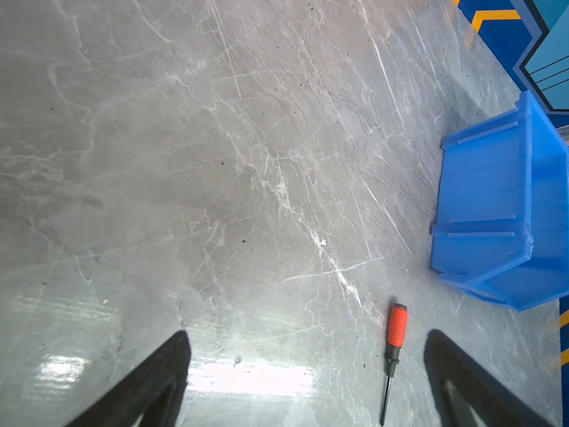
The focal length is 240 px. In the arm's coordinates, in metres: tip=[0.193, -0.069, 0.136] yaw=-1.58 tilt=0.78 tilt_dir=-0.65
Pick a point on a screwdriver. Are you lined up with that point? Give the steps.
Screwdriver: pixel (398, 314)
Spot straight below the gripper: (228, 289)
Gap right in the picture ≈ 0.191 m
Gap up in the picture ≈ -0.042 m
Picture right, in the arm's axes = (cos(yaw), sin(yaw)) = (cos(-1.58), sin(-1.58)) = (-0.009, -1.000)
Picture up, in the arm's axes = (-sin(yaw), cos(yaw)) = (1.000, -0.009)
Move = gap right × picture right + gap up × picture up = 0.191 × (-0.009, -1.000) + (-0.042) × (1.000, -0.009) = (-0.044, -0.191) m
New position = tip + move = (0.193, -0.069) + (-0.044, -0.191) = (0.149, -0.260) m
Distance to move = √((-0.044)² + (-0.191)²) = 0.196 m
Lined up (within 0.02 m)? 0.196 ≥ 0.02, so no
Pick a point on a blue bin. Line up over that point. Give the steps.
Blue bin: pixel (502, 231)
Spot straight below the gripper: (228, 289)
Gap right in the picture ≈ 0.274 m
Gap up in the picture ≈ 0.047 m
Picture right, in the arm's axes = (cos(yaw), sin(yaw)) = (cos(-1.58), sin(-1.58)) = (-0.009, -1.000)
Picture up, in the arm's axes = (-sin(yaw), cos(yaw)) = (1.000, -0.009)
Move = gap right × picture right + gap up × picture up = 0.274 × (-0.009, -1.000) + 0.047 × (1.000, -0.009) = (0.045, -0.274) m
New position = tip + move = (0.193, -0.069) + (0.045, -0.274) = (0.238, -0.343) m
Distance to move = √(0.045² + (-0.274)²) = 0.278 m
Lined up already (within 0.02 m)? 0.278 ≥ 0.02, so no
